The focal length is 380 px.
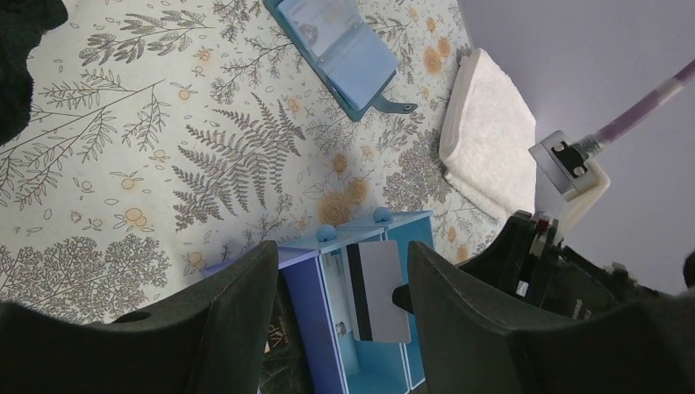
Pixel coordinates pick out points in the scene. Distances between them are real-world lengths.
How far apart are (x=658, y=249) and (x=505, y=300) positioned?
733 mm

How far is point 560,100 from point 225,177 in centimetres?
56.7

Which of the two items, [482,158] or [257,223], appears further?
[482,158]

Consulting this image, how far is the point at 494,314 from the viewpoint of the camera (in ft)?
0.239

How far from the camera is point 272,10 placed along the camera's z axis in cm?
37.7

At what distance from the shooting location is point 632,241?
0.650m

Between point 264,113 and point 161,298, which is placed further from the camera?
point 264,113

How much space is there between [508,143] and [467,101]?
9.7 centimetres

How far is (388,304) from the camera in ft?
1.035

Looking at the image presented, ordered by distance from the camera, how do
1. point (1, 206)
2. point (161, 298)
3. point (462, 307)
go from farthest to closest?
1. point (161, 298)
2. point (1, 206)
3. point (462, 307)

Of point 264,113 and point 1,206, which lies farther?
point 264,113

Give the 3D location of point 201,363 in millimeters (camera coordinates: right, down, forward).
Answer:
(-27, 31, 70)

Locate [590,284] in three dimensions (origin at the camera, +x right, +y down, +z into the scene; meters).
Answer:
(0.146, 0.053, 0.224)

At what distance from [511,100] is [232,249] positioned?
47.9 centimetres

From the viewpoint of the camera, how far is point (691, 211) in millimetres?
570

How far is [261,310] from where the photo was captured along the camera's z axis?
11.7 centimetres

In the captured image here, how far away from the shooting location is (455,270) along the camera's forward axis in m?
0.108

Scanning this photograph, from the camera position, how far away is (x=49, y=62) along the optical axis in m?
0.265

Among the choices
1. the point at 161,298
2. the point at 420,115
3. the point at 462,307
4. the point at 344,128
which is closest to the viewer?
the point at 462,307

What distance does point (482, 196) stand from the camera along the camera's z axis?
0.563m

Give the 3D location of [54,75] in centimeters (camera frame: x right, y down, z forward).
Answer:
(-20.8, -8.7, 26.6)

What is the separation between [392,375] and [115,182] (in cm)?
31.1

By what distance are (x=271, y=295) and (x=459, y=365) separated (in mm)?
73
